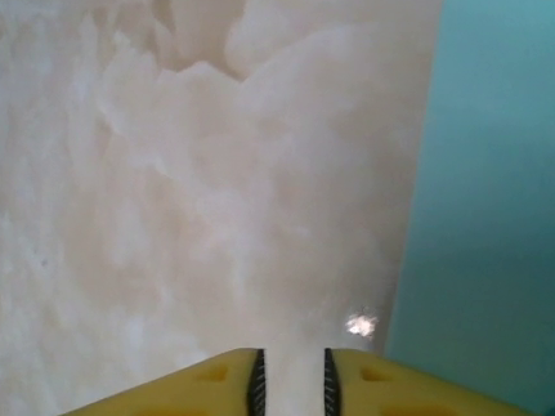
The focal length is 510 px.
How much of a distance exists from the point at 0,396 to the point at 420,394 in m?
0.252

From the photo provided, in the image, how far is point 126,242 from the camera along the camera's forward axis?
0.163m

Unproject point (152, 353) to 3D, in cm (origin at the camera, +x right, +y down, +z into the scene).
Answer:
(-3.8, 4.4, 15.7)

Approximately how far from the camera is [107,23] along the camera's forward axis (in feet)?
0.534

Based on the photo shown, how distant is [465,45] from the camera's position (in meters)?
0.082

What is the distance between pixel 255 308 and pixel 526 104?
7.6 centimetres

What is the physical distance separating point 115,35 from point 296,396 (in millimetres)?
120

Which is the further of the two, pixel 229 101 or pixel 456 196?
pixel 229 101

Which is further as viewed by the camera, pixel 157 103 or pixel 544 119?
pixel 157 103

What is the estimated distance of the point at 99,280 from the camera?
0.178 metres

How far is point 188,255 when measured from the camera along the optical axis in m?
0.141

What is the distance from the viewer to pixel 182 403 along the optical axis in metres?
0.072

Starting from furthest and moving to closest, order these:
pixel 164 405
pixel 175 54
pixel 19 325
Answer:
pixel 19 325
pixel 175 54
pixel 164 405

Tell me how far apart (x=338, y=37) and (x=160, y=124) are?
0.065 metres

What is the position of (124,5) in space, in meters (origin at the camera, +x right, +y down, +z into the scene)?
(-0.048, -0.063, 0.155)

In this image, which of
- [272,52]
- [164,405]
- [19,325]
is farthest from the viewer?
[19,325]

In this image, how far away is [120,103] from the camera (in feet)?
0.527

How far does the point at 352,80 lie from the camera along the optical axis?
99 mm

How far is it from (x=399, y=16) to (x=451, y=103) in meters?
0.020

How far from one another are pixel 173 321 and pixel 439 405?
0.094 metres

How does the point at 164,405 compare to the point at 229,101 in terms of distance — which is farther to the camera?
the point at 229,101

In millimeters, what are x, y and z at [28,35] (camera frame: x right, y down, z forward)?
(-102, -71, 207)

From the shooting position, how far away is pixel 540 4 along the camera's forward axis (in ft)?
0.243
